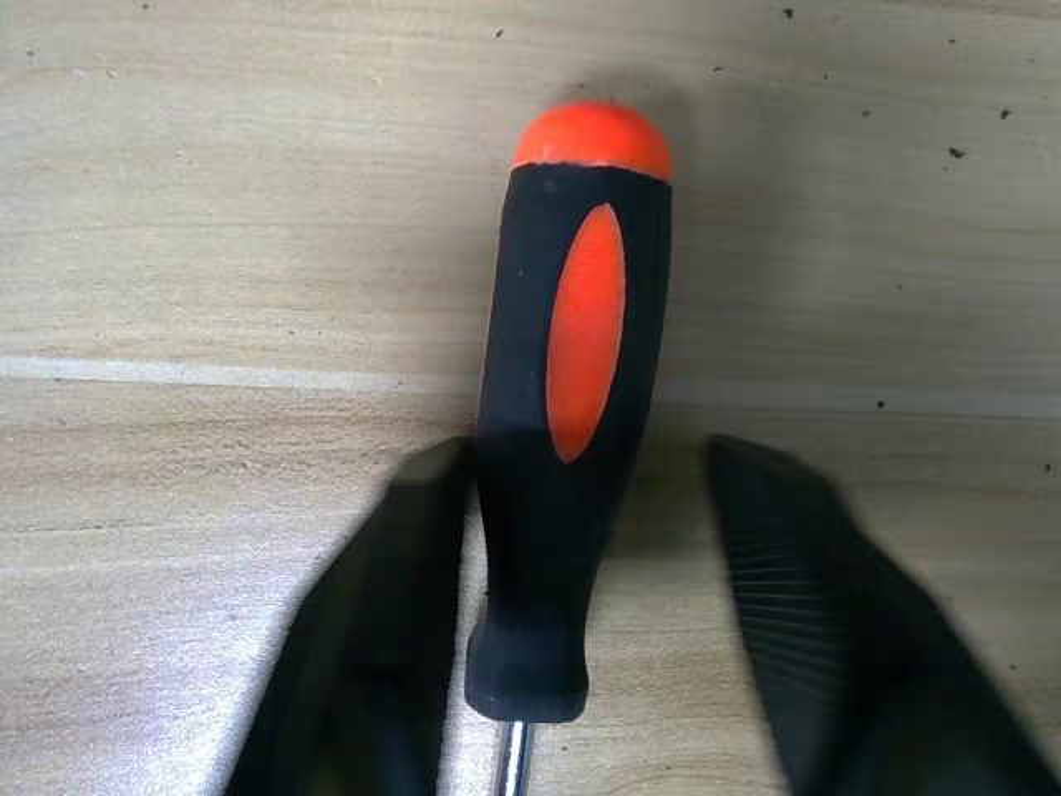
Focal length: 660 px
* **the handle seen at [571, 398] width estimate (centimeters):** 2.4
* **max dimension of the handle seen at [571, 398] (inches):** 3.5
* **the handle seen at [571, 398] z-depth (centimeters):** 9.3
